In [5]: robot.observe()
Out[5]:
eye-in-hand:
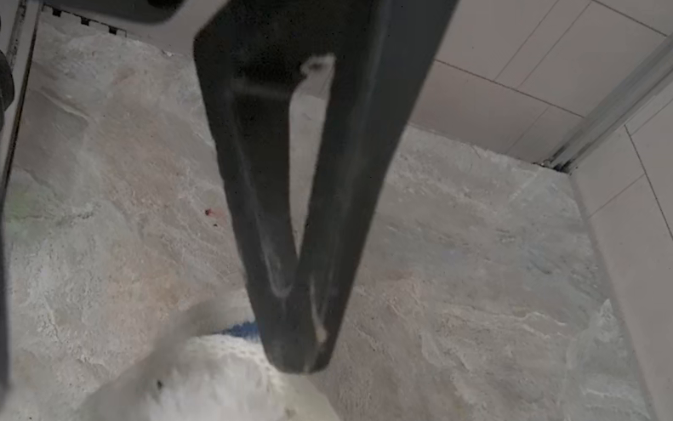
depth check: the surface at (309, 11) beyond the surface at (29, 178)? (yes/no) no
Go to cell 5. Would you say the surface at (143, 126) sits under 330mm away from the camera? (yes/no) no
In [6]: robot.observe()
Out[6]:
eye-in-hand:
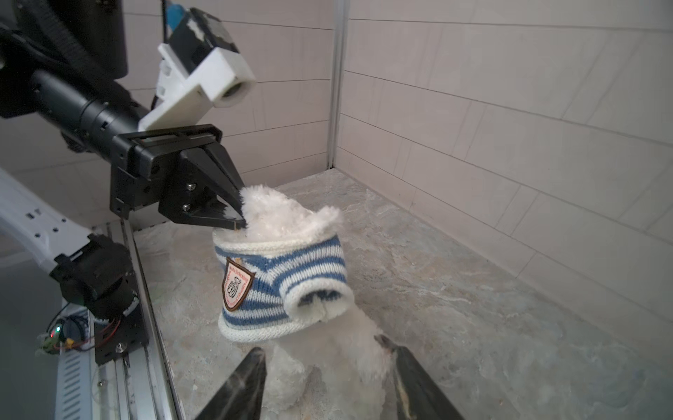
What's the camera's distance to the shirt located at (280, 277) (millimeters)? 165mm
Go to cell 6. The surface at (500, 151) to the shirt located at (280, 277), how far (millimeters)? 620mm
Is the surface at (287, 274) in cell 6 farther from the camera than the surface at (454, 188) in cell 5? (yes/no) no
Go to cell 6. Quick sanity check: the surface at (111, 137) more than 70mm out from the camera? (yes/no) yes
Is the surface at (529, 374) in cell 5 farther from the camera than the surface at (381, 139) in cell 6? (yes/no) no
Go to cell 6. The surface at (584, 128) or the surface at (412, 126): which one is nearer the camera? the surface at (584, 128)
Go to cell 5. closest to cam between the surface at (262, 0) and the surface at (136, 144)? the surface at (262, 0)
